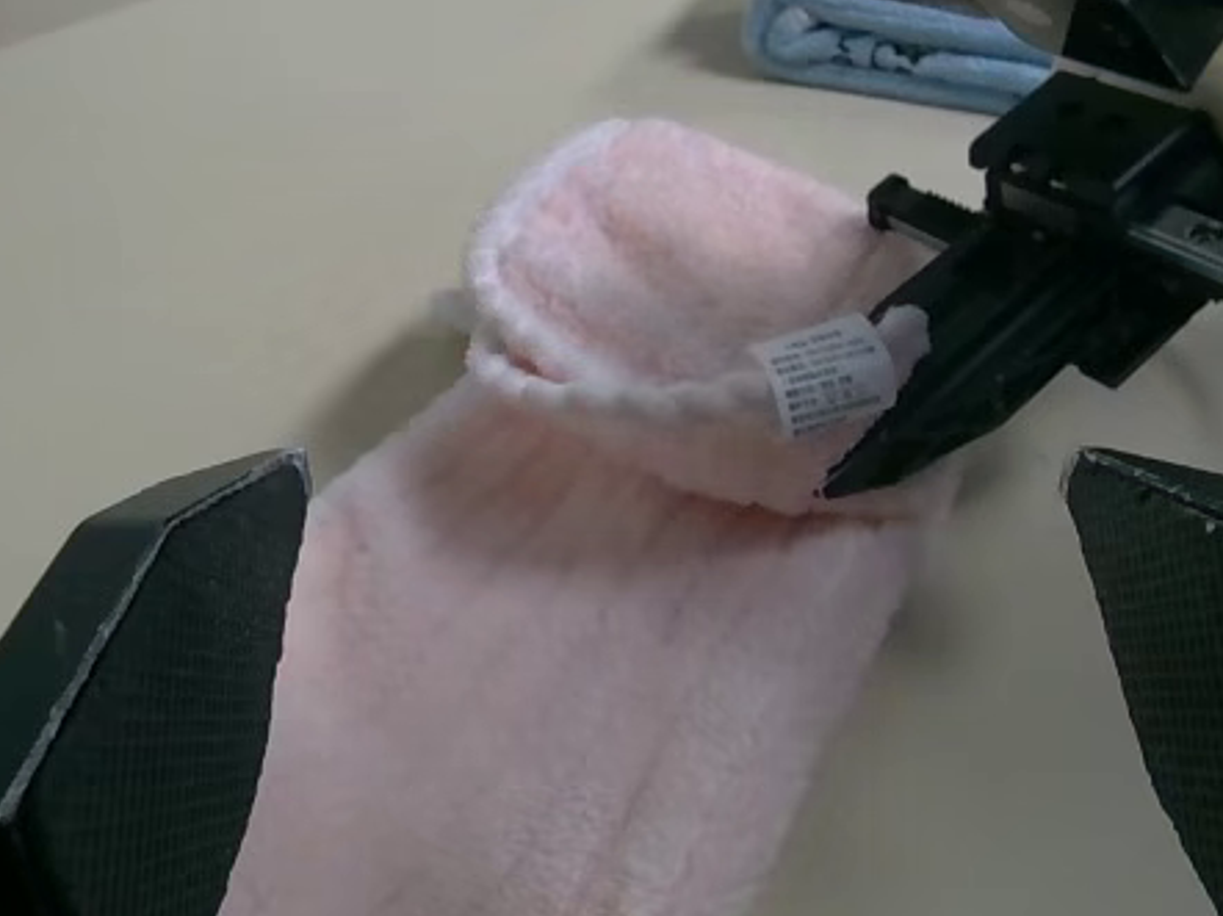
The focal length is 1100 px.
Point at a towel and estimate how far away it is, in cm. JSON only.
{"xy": [817, 34], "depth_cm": 49.8}
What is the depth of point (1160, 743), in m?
0.087
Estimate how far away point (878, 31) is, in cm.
49.3
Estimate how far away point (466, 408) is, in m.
0.258
